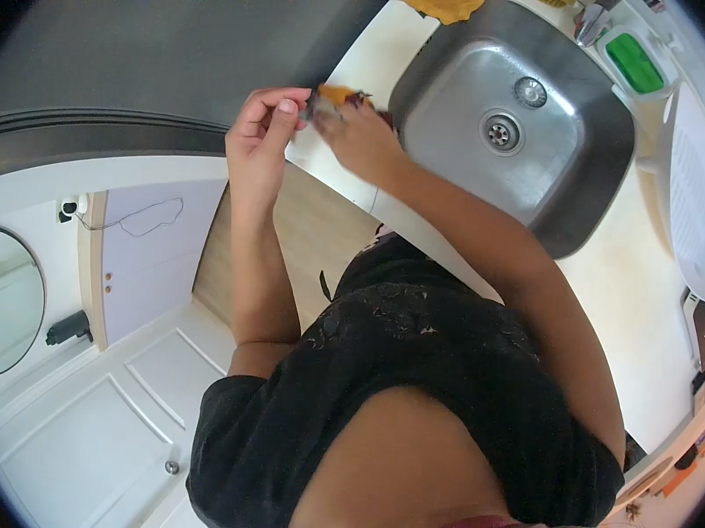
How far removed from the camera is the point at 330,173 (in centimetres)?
38.2

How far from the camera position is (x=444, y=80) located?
448 millimetres

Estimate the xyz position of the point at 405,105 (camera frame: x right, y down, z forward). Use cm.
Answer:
(10.5, -31.8, 46.9)

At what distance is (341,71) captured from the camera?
1.085 feet

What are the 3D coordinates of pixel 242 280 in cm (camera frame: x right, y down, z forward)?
(-11.8, 1.8, 27.4)

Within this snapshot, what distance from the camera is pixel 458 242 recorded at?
0.298 meters

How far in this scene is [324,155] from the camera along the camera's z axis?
14.78 inches

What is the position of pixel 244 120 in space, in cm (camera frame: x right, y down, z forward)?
(-9.0, -11.9, 18.8)

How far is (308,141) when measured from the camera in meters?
0.374

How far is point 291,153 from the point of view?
0.389 m

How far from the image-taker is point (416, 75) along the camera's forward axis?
44.5cm

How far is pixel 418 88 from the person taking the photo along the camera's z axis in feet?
1.503
